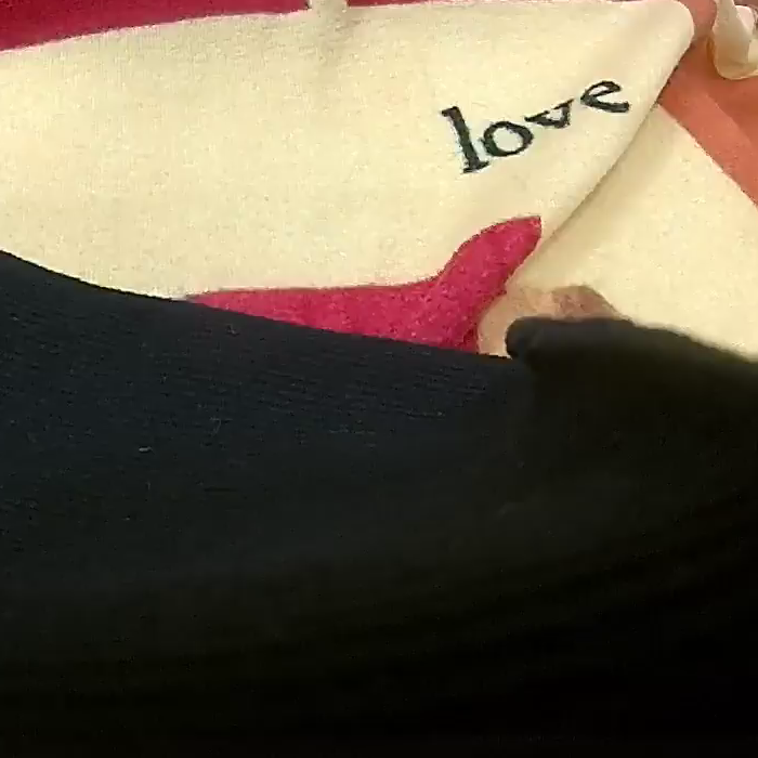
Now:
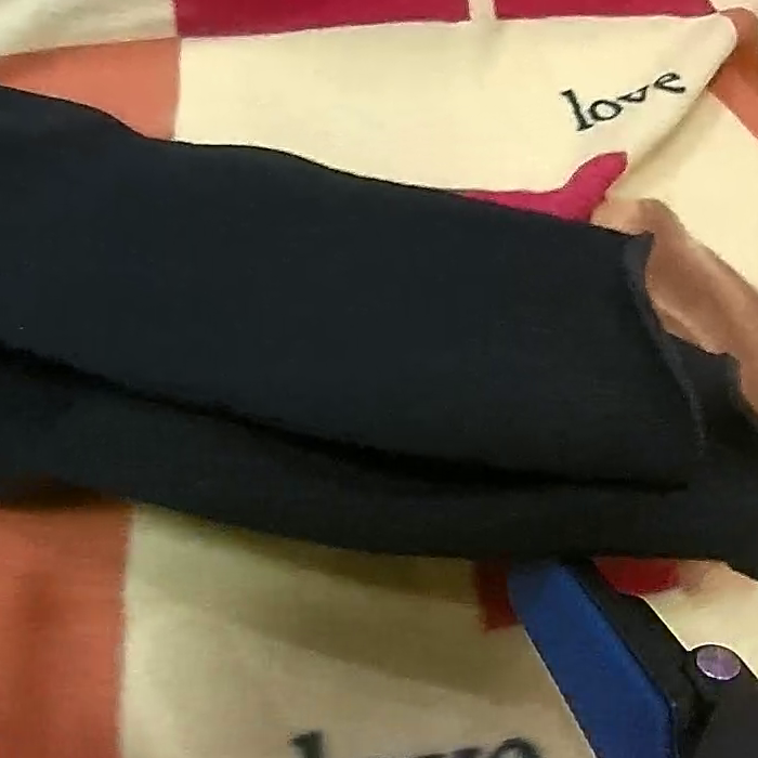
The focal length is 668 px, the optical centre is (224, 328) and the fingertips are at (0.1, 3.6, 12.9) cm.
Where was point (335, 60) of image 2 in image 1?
[110, 78]
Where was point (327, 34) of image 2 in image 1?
[105, 41]
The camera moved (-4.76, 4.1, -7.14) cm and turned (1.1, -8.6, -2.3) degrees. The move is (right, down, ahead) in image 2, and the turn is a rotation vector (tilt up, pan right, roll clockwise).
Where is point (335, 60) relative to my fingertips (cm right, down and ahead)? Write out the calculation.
In image 1: (110, 78)
Lens distortion: too large to triangulate
Depth ≈ 24.9 cm
Right of the camera ≈ 4.4 cm
Down from the camera ≈ -10.7 cm
From the fingertips = (right, down, depth) - fingertips = (4.4, -10.7, 24.9) - (0.1, 3.6, 12.9) = (4.3, -14.3, 12.0) cm
Between the fingers? no
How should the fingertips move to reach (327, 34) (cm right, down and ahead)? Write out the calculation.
In image 1: (105, 41)
Lens distortion: too large to triangulate
Depth ≈ 25.5 cm
Right of the camera ≈ 4.3 cm
Down from the camera ≈ -12.2 cm
From the fingertips = (right, down, depth) - fingertips = (4.3, -12.2, 25.5) - (0.1, 3.6, 12.9) = (4.2, -15.8, 12.6) cm
Between the fingers? no
